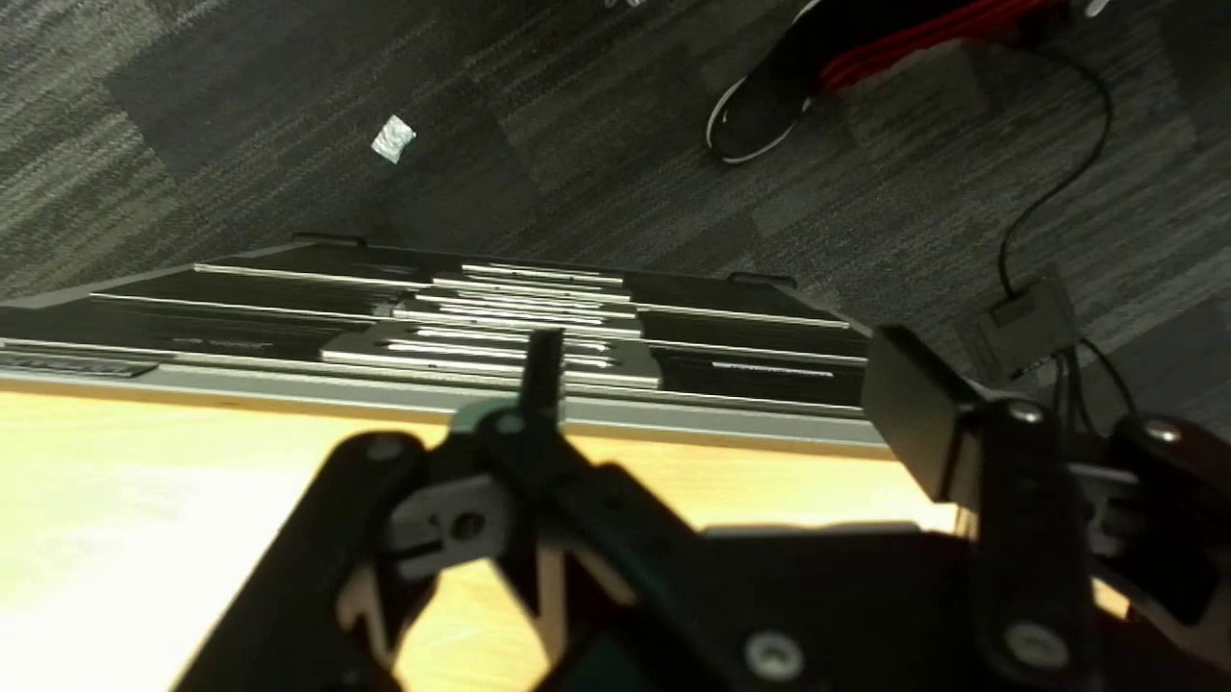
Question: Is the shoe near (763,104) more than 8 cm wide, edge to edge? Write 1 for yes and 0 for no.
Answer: 1

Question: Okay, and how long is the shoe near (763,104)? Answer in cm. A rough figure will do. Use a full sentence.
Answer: The estimate for the length of the shoe near (763,104) is 17 cm.

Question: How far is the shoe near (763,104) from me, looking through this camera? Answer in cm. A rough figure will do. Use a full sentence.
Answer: The shoe near (763,104) lies at roughly 112 cm from the camera.

